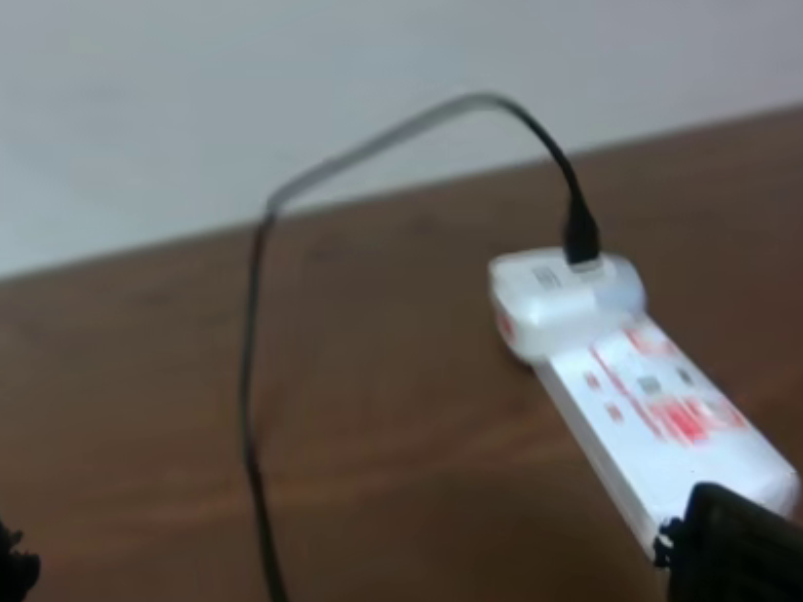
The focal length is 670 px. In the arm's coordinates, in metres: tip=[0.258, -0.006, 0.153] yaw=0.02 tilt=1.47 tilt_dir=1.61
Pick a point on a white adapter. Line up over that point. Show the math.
White adapter: pixel (668, 438)
Spot straight below the gripper: below the picture
Gap right in the picture ≈ 0.117 m
Gap up in the picture ≈ 0.149 m
Picture right, in the arm's axes = (cos(yaw), sin(yaw)) = (cos(0.02), sin(0.02)) = (1.000, 0.020)
Picture up, in the arm's axes = (-sin(yaw), cos(yaw)) = (-0.020, 1.000)
Move = gap right × picture right + gap up × picture up = 0.117 × (1.000, 0.020) + 0.149 × (-0.020, 1.000) = (0.114, 0.151) m
New position = tip + move = (0.258, -0.006) + (0.114, 0.151) = (0.372, 0.145) m
Length of the move = √(0.114² + 0.151²) = 0.189 m
Already lined up (within 0.02 m)? 0.189 ≥ 0.02, so no
